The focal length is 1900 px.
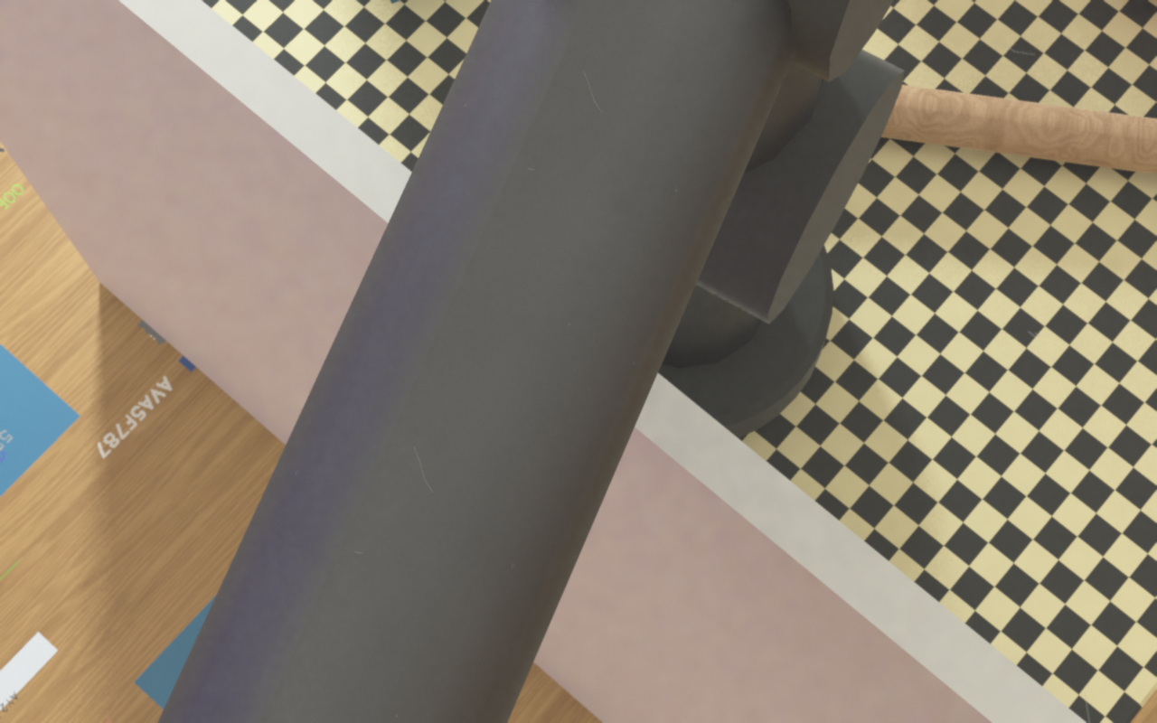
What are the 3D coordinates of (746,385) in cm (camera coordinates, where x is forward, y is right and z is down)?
(81.8, 7.2, 1.0)

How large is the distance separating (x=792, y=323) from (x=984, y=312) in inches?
3.92

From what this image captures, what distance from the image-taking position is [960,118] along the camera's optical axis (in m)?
0.868

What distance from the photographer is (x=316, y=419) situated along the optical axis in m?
0.447

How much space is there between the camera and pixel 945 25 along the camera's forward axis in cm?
91.0

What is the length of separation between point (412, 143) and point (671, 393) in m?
0.289

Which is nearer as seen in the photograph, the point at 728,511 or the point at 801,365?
the point at 728,511

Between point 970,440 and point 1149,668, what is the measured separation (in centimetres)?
12.3

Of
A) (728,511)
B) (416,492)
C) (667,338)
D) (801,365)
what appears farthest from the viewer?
(801,365)

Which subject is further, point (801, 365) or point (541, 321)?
point (801, 365)

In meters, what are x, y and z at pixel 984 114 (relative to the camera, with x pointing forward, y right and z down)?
(0.867, 0.186, -0.113)

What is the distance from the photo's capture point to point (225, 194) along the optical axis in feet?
2.795

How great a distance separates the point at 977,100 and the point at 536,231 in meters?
0.480

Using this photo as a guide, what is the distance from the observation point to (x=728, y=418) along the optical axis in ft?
2.673

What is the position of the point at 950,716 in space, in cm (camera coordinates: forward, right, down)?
(64.8, 12.7, 12.1)

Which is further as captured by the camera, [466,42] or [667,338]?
[466,42]

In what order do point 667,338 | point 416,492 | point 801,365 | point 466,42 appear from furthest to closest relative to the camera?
point 466,42 → point 801,365 → point 667,338 → point 416,492

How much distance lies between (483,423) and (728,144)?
0.308 feet

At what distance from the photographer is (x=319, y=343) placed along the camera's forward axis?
0.990m

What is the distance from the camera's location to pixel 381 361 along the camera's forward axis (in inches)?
17.35

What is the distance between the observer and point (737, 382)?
818 mm

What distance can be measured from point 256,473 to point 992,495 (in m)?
0.786

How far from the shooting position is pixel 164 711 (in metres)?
0.443
